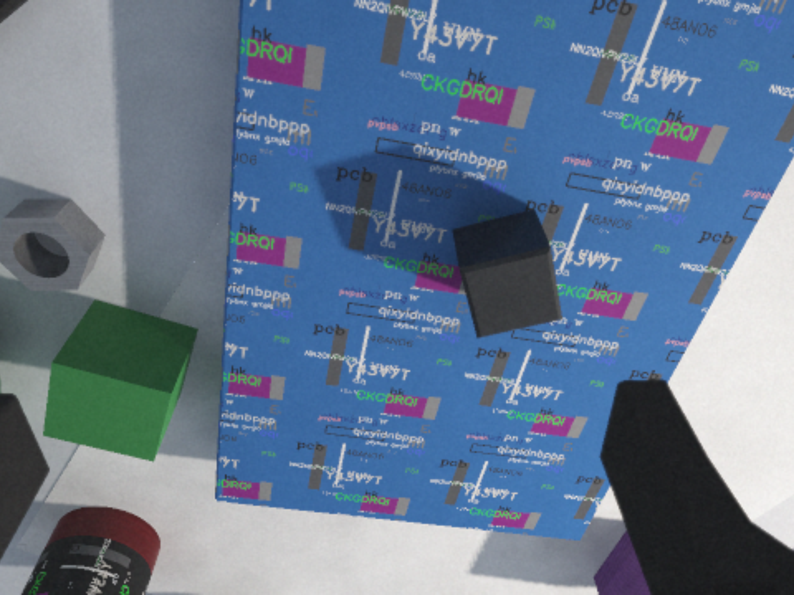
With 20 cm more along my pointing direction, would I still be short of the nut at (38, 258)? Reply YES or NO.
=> NO
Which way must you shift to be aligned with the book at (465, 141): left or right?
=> Right
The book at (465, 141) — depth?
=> Approx. 17.3 cm
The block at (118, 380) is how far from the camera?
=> Approx. 19.9 cm
